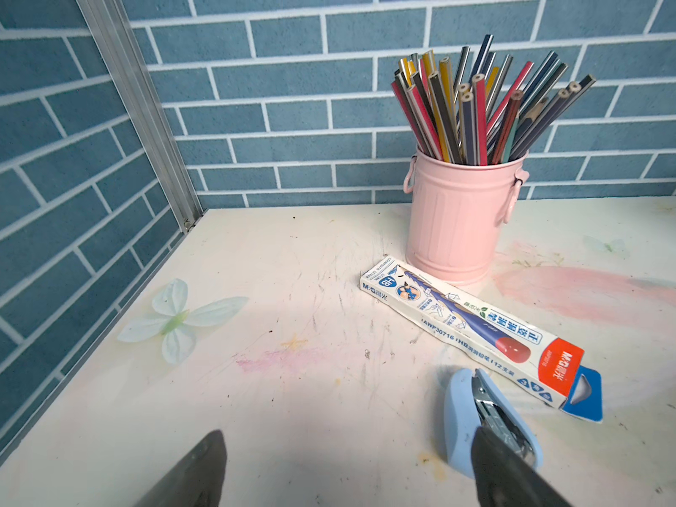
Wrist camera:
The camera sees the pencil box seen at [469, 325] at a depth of 234 mm.
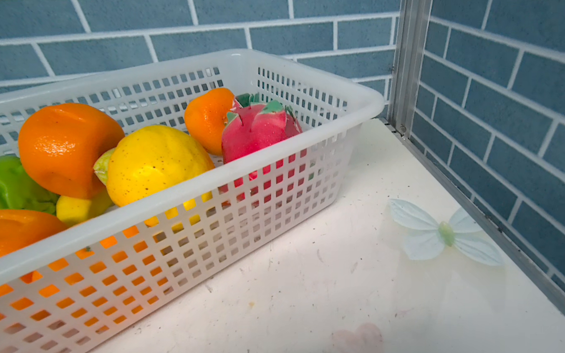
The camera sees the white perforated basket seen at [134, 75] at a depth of 353 mm.
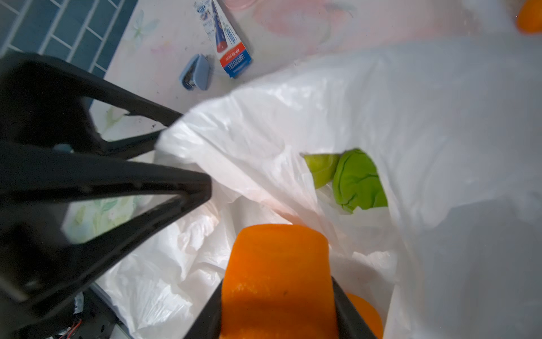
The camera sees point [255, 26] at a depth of 341 mm.
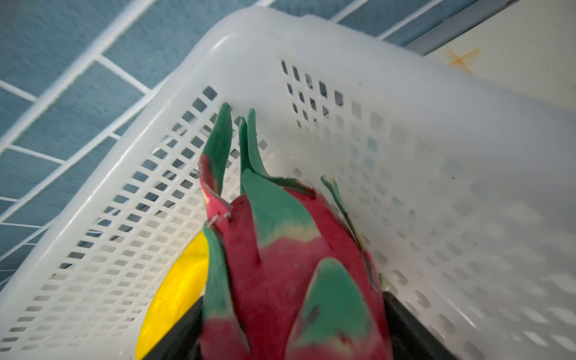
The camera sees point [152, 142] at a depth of 134 mm.
